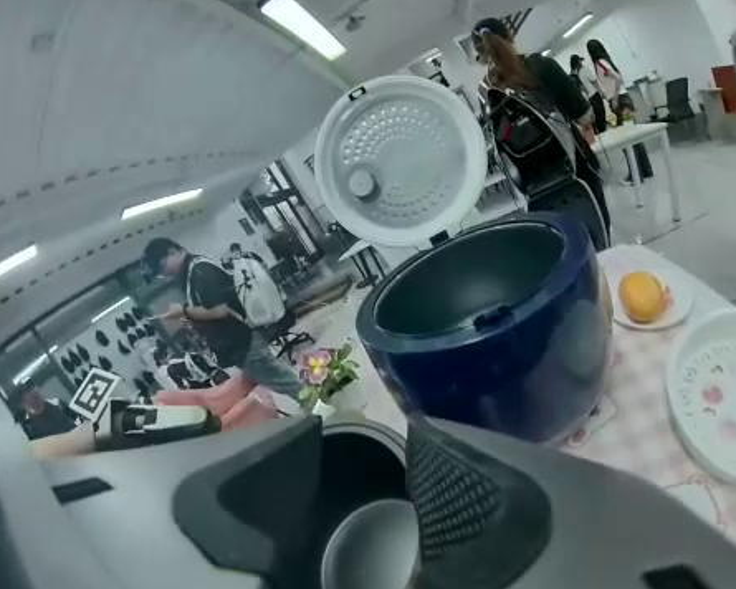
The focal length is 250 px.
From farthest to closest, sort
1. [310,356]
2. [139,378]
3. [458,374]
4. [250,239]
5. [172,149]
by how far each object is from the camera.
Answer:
[250,239] > [139,378] > [172,149] > [310,356] > [458,374]

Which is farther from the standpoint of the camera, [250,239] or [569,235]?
[250,239]

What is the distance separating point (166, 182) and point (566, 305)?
4.09 m

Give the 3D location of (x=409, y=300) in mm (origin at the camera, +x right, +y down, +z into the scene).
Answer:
(60, 8, 360)

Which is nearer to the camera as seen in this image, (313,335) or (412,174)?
(412,174)

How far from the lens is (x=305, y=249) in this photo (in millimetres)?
4491

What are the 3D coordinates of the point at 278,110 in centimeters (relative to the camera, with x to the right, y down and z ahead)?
(-121.6, -253.3, 286.0)

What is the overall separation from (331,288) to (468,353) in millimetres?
4244

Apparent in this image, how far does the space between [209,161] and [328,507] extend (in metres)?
4.16

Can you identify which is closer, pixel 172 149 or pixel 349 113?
pixel 349 113

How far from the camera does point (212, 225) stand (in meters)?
4.36

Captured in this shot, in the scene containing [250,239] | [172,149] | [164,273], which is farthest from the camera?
[250,239]

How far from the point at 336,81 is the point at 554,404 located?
12.618 ft

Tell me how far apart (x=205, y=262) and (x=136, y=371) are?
3274mm

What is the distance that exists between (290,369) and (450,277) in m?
1.48

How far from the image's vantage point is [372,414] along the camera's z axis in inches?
17.40

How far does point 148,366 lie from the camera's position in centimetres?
301.0

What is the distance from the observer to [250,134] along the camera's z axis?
120.47 inches

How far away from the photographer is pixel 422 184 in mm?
378

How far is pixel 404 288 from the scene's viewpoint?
14.20 inches

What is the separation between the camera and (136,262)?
338.0 centimetres

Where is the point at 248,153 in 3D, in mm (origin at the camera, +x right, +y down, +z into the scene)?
(-1944, -2323, 3545)

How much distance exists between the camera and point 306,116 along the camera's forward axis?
11.466ft
